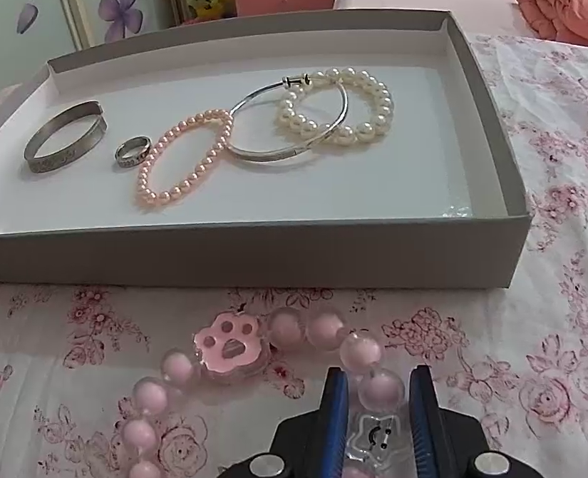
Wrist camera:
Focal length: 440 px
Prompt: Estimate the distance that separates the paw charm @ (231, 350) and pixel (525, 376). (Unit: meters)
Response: 0.094

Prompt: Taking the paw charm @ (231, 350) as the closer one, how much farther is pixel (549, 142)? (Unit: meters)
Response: 0.056

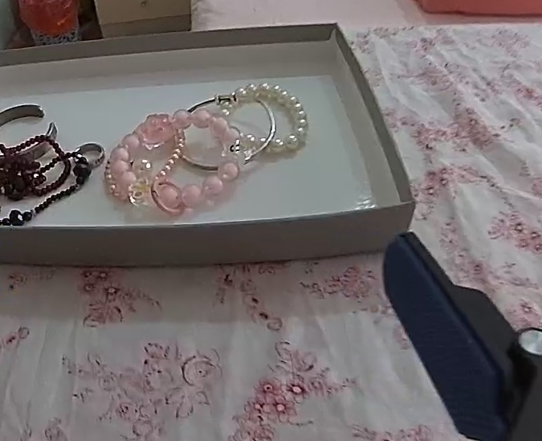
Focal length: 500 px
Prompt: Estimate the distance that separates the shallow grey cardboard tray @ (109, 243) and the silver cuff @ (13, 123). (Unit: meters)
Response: 0.180

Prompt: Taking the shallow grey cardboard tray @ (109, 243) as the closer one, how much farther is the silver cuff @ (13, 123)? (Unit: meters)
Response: 0.106

